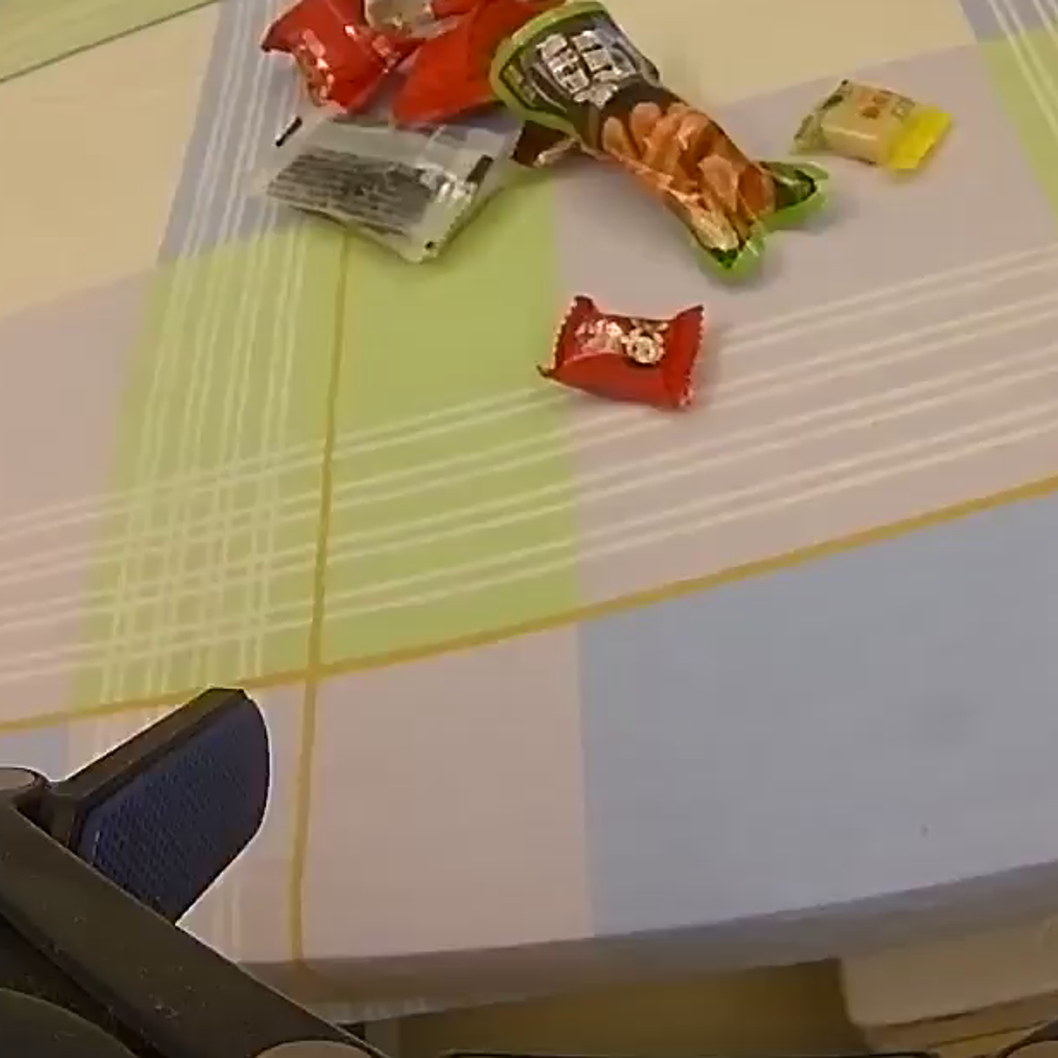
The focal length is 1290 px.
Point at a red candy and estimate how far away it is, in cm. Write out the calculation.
Location: (627, 358)
Edge pixels: (557, 336), (696, 359)
Span in the image = √((696 − 557)² + (359 − 336)²) = 141 px
Physical span ≈ 3.8 cm
Distance from the camera = focal length × physical span ÷ span in the image = 1290 × 3.8 ÷ 141 = 34.8 cm
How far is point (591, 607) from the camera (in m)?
0.313
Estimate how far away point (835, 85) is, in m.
0.415
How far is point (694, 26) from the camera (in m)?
0.451
